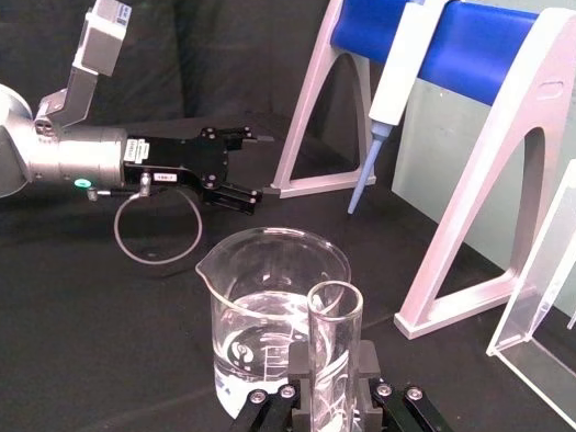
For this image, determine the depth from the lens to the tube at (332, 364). It's about 13.8 cm away.
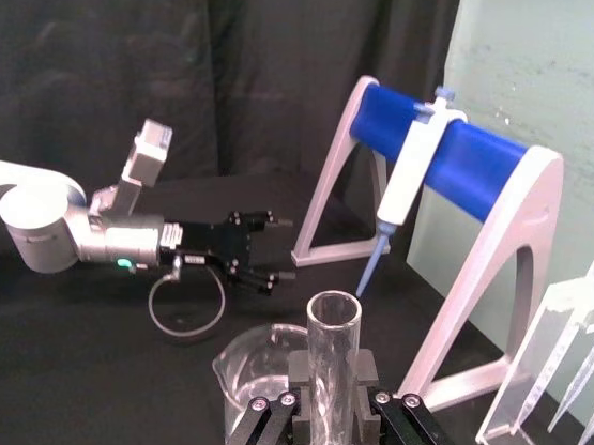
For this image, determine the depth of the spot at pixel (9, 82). It's about 69.0 cm away.
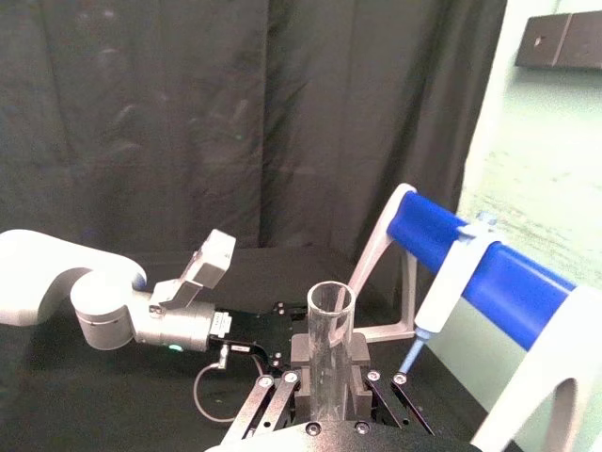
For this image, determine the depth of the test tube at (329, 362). It's about 15.8 cm away.
